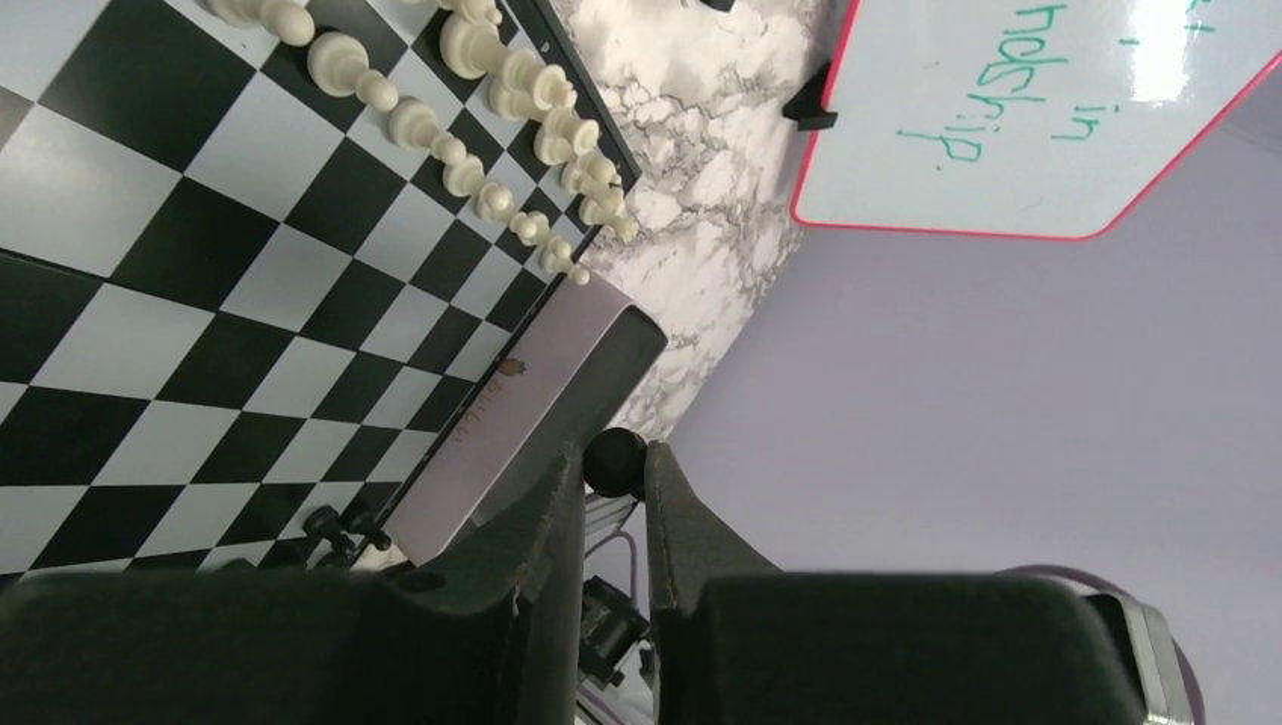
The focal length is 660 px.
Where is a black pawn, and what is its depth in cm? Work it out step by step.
Pixel: (616, 449)
Endpoints: (615, 428), (615, 497)
Size in the image = 497 - 428 = 69 px
Real size ≈ 1.5 cm
Depth = focal length × real size / size in the image = 660 × 1.5 / 69 = 14.3 cm
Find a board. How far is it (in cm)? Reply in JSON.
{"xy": [269, 305], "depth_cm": 20.3}
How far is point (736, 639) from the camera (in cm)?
3.4
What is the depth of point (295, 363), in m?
0.23
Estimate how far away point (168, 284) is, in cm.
17.2
